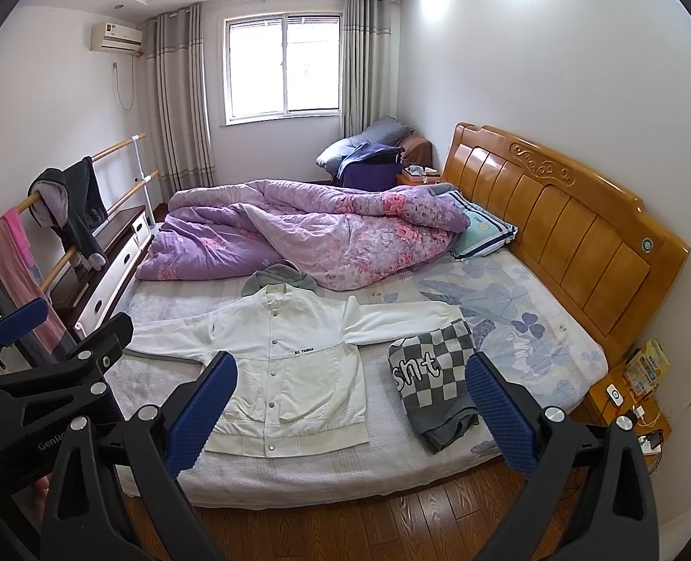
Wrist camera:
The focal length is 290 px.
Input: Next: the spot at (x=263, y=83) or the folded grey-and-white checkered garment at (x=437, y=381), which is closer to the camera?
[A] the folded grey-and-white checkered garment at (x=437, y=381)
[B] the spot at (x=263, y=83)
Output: A
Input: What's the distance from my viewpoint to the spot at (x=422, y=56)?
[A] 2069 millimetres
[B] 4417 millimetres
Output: A
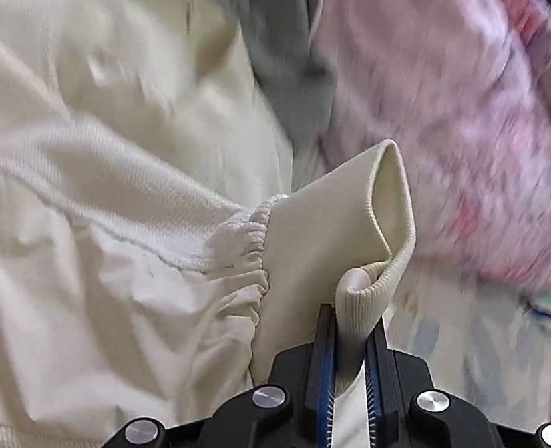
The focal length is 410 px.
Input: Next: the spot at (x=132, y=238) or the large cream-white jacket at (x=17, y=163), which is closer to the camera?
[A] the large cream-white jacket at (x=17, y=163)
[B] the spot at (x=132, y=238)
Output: A
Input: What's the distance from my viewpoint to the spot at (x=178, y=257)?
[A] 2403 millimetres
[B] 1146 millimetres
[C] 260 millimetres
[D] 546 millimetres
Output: C
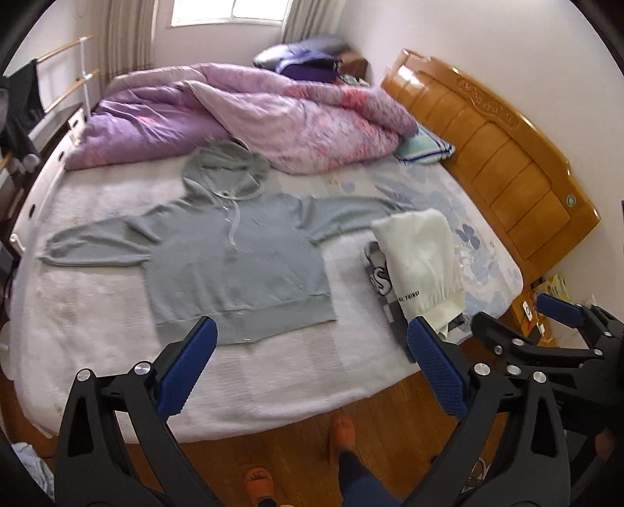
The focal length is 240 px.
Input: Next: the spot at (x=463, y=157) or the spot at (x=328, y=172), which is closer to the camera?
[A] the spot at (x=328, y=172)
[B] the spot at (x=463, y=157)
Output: A
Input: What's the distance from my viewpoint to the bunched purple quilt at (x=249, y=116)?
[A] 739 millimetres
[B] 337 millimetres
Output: A
